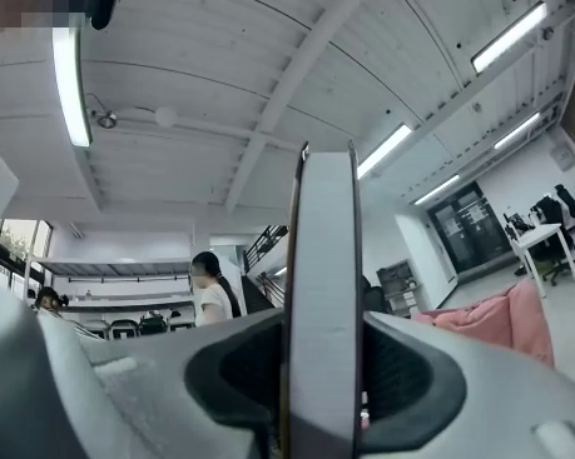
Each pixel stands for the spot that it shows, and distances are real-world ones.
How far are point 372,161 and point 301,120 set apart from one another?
40.19 inches

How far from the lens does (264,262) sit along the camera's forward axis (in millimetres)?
6508

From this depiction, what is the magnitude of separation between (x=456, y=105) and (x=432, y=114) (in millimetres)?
372

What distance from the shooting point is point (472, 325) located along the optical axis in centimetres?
51.3

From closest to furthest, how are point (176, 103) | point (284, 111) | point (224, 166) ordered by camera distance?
point (176, 103) < point (284, 111) < point (224, 166)

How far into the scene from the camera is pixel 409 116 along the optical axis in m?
1.966

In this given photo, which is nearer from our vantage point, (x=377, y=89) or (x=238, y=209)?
(x=377, y=89)

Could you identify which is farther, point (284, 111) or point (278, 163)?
point (278, 163)

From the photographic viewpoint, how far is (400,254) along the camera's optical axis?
3.629 m

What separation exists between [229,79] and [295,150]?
1.187 m

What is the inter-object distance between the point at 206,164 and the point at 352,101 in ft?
6.215

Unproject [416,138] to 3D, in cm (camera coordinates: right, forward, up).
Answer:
(186.6, 218.2, 137.6)

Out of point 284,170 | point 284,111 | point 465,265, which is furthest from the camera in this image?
point 465,265

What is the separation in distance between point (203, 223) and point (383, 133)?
2.972m

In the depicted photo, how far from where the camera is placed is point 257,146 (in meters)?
1.965

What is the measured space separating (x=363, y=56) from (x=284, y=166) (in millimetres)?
1693

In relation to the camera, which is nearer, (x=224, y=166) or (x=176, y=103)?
(x=176, y=103)

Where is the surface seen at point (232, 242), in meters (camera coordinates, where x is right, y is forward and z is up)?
(-1.870, 6.481, -0.427)

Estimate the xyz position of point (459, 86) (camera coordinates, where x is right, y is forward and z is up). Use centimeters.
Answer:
(217.4, 143.8, 193.1)

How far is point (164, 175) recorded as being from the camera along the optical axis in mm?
2262

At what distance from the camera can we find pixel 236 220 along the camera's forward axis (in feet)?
10.317

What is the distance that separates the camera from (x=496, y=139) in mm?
2120

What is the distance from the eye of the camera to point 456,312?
637 mm
